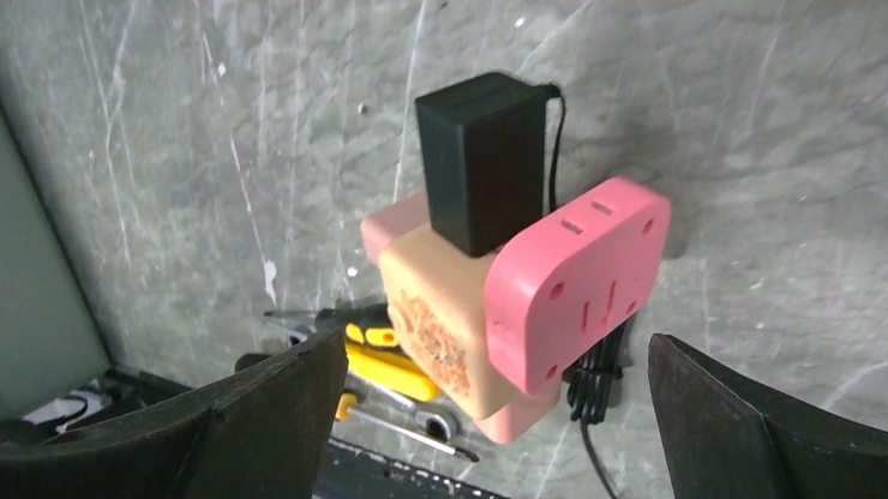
Query: Nudge the pink socket block near (574, 271) a little leftward in the picture: are the beige cube socket and the pink socket block near (574, 271) then closer together or further apart?
Result: Closer together.
Query: Which side of the beige cube socket, right or left from the camera's view, is farther from the pink socket block near (574, 271) for a hand to reach in?
Result: Left.
